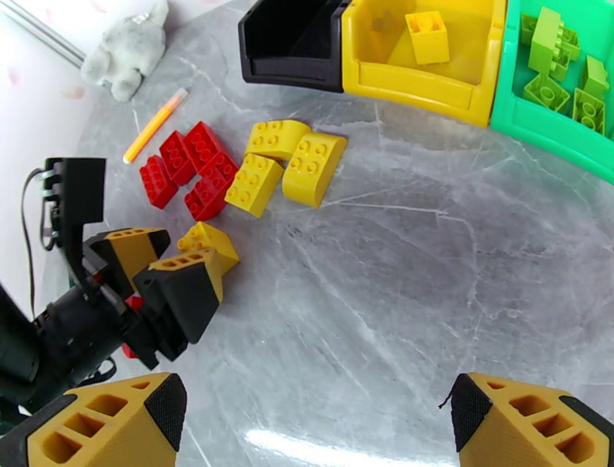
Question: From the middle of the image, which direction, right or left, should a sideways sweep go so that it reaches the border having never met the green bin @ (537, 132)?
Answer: left

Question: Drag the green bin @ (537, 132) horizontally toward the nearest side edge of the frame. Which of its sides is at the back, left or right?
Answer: left

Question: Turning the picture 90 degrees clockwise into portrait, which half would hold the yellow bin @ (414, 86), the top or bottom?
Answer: bottom

